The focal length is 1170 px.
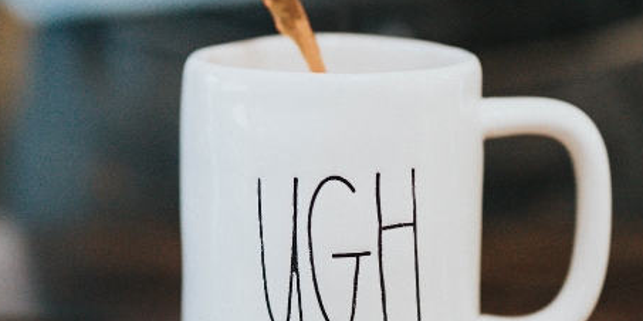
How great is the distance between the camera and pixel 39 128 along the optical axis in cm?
101

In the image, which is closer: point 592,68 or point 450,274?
point 450,274

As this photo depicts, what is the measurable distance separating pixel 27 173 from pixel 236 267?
58 centimetres

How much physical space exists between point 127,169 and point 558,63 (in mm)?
370

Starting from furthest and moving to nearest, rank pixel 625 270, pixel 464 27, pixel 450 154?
pixel 464 27 → pixel 625 270 → pixel 450 154

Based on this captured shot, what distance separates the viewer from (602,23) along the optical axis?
0.97 m

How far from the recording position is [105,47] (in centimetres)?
97

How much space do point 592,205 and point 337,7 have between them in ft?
1.42

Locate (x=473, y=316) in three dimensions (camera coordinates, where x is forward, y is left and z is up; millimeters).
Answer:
(523, -67, -68)

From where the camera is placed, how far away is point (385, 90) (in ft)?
1.53

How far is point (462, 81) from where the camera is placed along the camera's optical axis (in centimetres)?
49

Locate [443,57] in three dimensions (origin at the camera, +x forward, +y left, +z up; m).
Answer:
(0.54, -0.06, 0.05)

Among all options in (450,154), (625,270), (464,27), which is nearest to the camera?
(450,154)

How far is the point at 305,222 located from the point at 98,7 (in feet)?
1.72

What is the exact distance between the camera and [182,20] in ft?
3.06

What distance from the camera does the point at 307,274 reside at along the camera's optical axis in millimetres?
478

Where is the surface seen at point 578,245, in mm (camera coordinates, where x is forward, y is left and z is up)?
(539, -116, -38)

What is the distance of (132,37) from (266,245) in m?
0.50

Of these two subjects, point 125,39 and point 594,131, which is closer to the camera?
point 594,131

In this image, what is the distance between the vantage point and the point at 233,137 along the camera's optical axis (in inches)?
19.0

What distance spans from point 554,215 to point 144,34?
0.38 metres

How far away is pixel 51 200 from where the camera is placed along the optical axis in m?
1.01

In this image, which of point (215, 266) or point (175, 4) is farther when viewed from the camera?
point (175, 4)
